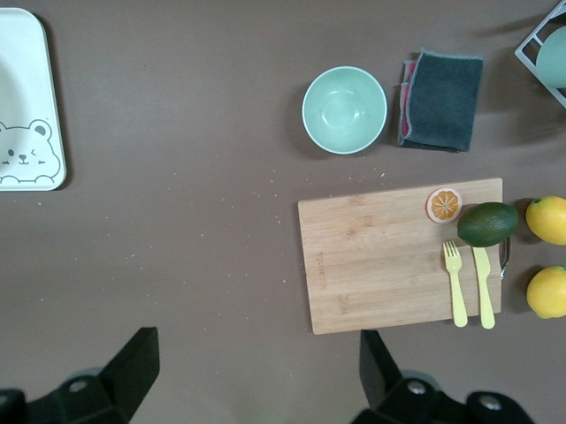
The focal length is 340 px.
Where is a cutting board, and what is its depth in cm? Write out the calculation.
Pixel: (378, 276)
Edge pixels: (399, 190), (415, 323)
Size in pixels = sqrt((415 - 399)**2 + (323 - 190)**2) = 134 px
Actual size ~ 23.6 cm
Distance = focal length * actual size / size in pixels = 340 * 23.6 / 134 = 59.9 cm
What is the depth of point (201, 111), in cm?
53.8
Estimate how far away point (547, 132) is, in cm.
54.0
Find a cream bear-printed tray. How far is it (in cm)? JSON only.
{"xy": [32, 159], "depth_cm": 55.0}
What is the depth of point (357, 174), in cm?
55.5
